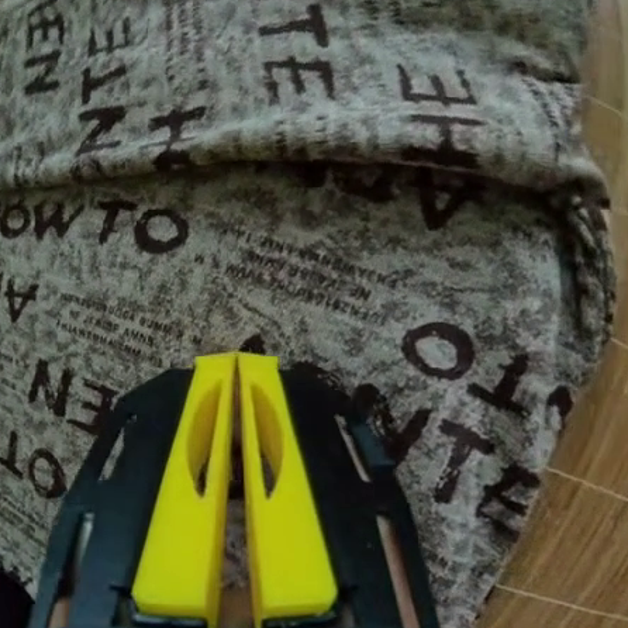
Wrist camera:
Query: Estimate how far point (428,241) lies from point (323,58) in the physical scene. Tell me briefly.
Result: The distance is about 0.11 m.
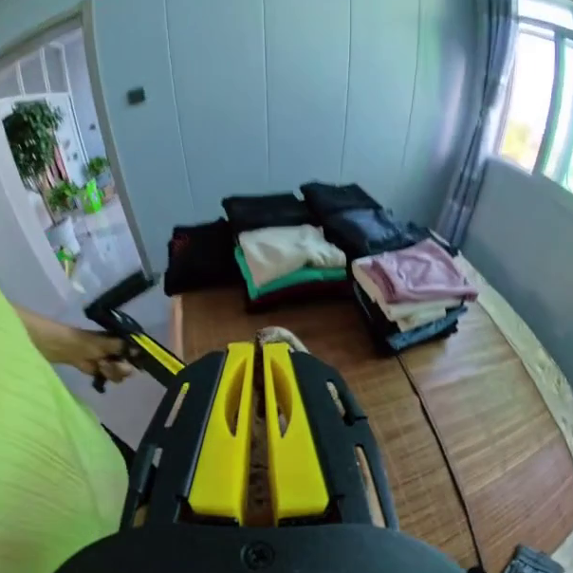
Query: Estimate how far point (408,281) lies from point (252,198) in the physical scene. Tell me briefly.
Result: The distance is about 0.92 m.
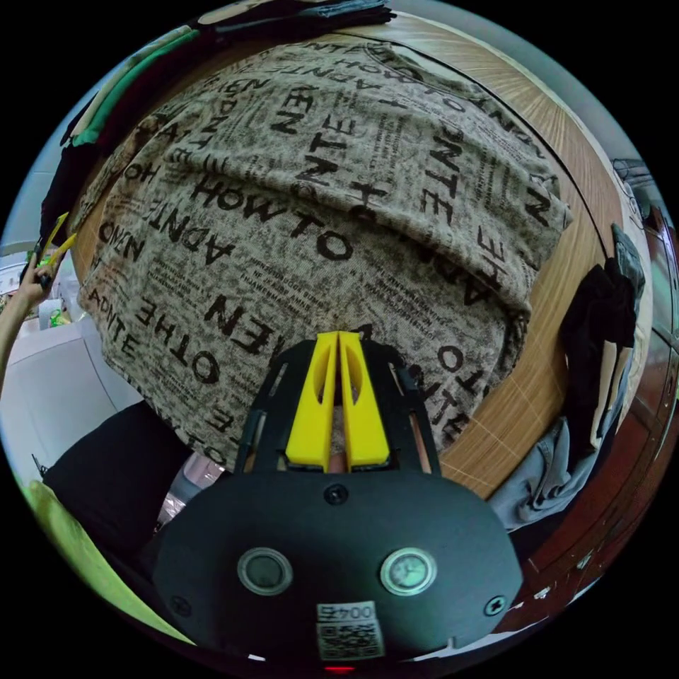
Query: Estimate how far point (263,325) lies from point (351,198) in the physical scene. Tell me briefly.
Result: The distance is about 0.14 m.
